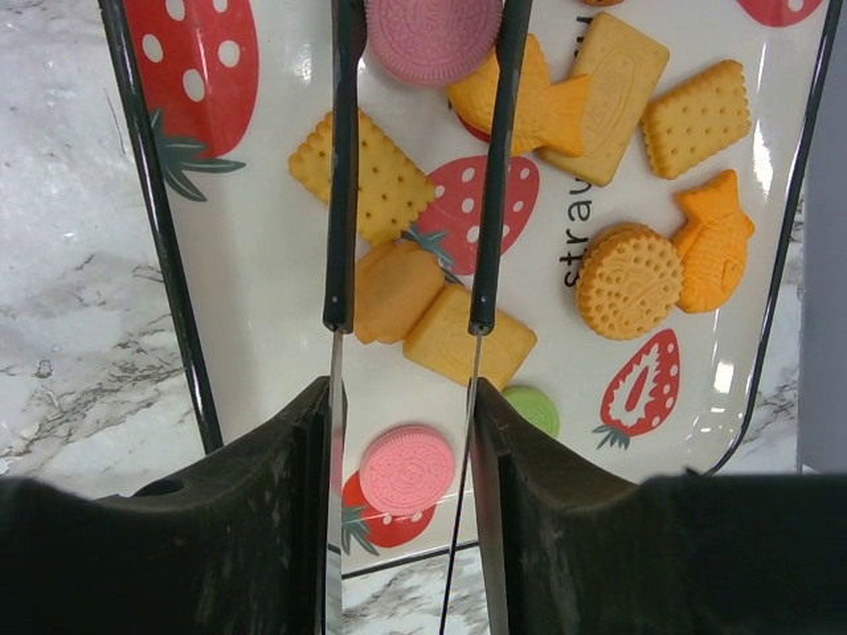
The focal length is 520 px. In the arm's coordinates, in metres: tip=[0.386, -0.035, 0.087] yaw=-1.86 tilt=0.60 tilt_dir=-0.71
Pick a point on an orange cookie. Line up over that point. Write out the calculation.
Orange cookie: pixel (399, 293)
Spot straight below the gripper: (375, 329)
Error right in the image: about 0.009 m
Error up in the image: about 0.014 m
Image right, in the arm's axes = (cos(yaw), sin(yaw)) = (cos(-1.86), sin(-1.86)) = (-0.285, -0.958)
Image up, in the arm's axes = (-sin(yaw), cos(yaw)) = (0.958, -0.285)
Move = error right * image right + error up * image up = 0.009 * (-0.285, -0.958) + 0.014 * (0.958, -0.285) = (0.011, -0.013) m
Goal = tip + move = (0.386, -0.035) + (0.011, -0.013) = (0.397, -0.048) m
Distance to move = sqrt(0.011^2 + (-0.013)^2) = 0.017 m
Lined up already (within 0.02 m)? 0.017 < 0.02, so yes
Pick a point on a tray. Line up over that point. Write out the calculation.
Tray: pixel (166, 253)
Spot straight below the gripper: (375, 329)
Error right in the image: about -0.068 m
Error up in the image: about 0.035 m
Image right, in the arm's axes = (cos(yaw), sin(yaw)) = (cos(-1.86), sin(-1.86)) = (-0.285, -0.958)
Image up, in the arm's axes = (-sin(yaw), cos(yaw)) = (0.958, -0.285)
Move = error right * image right + error up * image up = -0.068 * (-0.285, -0.958) + 0.035 * (0.958, -0.285) = (0.053, 0.055) m
Goal = tip + move = (0.386, -0.035) + (0.053, 0.055) = (0.439, 0.020) m
Distance to move = sqrt(0.053^2 + 0.055^2) = 0.076 m
Lined up already (within 0.02 m)? 0.076 >= 0.02, so no
